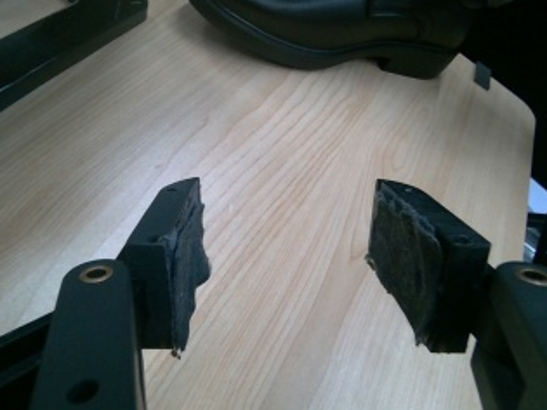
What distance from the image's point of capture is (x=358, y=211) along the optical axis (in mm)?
263

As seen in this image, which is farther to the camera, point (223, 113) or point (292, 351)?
point (223, 113)

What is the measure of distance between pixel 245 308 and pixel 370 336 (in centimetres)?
7.7

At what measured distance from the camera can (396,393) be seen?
0.683 ft

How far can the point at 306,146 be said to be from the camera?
0.273 metres

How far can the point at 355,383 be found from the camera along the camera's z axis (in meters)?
0.201

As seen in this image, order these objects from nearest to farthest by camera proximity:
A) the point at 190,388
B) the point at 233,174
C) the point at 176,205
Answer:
the point at 176,205, the point at 190,388, the point at 233,174

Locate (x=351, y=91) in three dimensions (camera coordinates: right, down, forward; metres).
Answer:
(0.067, -0.098, 0.330)

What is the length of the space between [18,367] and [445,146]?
356mm

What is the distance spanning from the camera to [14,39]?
0.667ft

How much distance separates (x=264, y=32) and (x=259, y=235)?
158 millimetres

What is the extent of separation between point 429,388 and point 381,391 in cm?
3.4

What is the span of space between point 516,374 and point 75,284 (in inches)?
3.11

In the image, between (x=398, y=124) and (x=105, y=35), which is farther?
(x=398, y=124)

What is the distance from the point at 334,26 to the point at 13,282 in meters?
0.274

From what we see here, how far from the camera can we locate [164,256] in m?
0.074

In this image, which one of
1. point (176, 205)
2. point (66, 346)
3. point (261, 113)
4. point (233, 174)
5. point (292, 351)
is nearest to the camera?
point (66, 346)

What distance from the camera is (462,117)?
1.262 ft

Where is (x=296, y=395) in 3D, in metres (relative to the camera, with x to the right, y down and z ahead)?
(0.011, 0.093, 0.185)

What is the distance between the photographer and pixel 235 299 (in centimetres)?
19.5

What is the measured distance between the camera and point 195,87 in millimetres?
256

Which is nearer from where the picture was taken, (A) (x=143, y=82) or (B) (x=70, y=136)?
(B) (x=70, y=136)

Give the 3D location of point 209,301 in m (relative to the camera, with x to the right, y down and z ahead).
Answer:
(-0.033, 0.049, 0.189)
